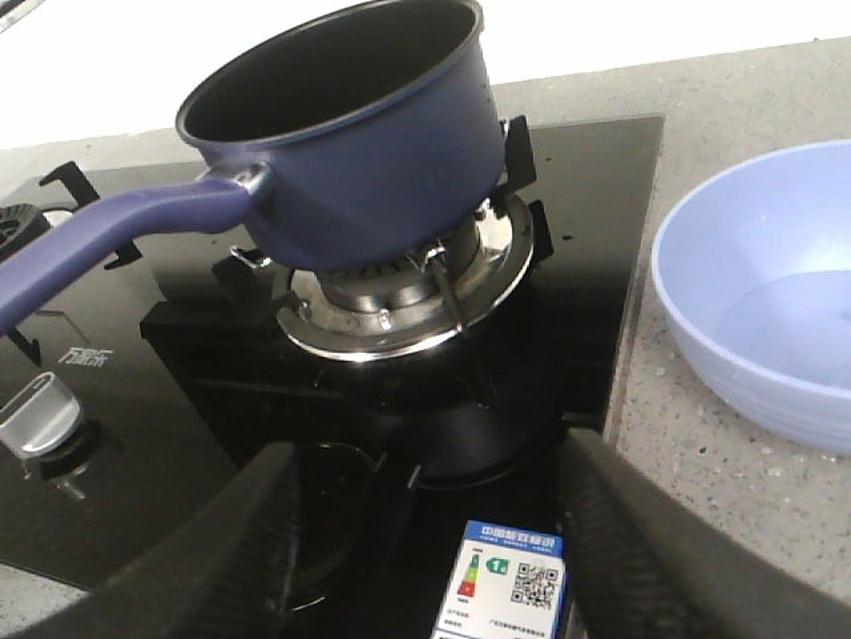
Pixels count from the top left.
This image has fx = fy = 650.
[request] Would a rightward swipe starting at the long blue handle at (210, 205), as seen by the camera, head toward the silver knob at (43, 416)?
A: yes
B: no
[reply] B
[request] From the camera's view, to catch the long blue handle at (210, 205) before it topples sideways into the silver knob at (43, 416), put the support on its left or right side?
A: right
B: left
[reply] B
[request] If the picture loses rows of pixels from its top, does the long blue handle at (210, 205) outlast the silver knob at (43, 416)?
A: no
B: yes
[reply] A
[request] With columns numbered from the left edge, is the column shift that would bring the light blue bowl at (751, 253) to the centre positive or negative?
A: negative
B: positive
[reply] A
